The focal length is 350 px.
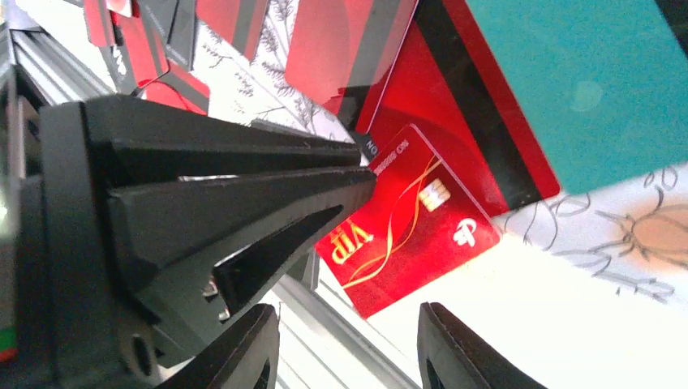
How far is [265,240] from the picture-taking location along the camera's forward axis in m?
0.121

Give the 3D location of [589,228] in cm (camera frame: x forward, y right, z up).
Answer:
(10.3, 7.3, -0.9)

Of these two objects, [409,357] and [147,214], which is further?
[409,357]

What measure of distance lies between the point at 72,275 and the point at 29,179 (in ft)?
0.088

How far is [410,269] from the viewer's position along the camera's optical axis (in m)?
0.148

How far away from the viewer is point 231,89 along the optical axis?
0.644ft

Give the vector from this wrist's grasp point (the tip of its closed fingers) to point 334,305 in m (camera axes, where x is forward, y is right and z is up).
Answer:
(0.096, -0.008, -0.025)

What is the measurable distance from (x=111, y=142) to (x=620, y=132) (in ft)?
0.423

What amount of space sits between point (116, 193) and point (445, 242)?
10.8cm

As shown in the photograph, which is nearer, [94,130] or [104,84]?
[94,130]

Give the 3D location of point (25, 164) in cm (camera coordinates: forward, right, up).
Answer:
(7.9, -7.4, 0.8)

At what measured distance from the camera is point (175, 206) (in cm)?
7.5

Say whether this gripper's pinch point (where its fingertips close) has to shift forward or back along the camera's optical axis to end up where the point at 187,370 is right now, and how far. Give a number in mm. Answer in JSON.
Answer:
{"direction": "back", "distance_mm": 36}

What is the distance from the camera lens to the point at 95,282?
62 millimetres

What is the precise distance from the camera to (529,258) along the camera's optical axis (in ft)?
0.382

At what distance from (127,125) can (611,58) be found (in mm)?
124

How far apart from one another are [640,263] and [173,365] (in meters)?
0.138

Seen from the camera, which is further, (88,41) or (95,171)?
(88,41)

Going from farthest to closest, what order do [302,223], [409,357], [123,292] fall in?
1. [409,357]
2. [302,223]
3. [123,292]

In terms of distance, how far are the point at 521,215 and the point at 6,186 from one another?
0.136m

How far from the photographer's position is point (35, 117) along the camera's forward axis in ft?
0.302

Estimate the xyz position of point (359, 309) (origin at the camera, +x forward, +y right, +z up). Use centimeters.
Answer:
(17.2, 0.7, -5.6)

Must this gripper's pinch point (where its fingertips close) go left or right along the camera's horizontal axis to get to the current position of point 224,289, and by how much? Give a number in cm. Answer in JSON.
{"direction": "left", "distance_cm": 4.1}

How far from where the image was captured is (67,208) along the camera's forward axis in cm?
6.9

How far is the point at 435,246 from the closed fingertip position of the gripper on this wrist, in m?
0.055

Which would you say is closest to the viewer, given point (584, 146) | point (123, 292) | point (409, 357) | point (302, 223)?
point (123, 292)

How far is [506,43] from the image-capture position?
104mm
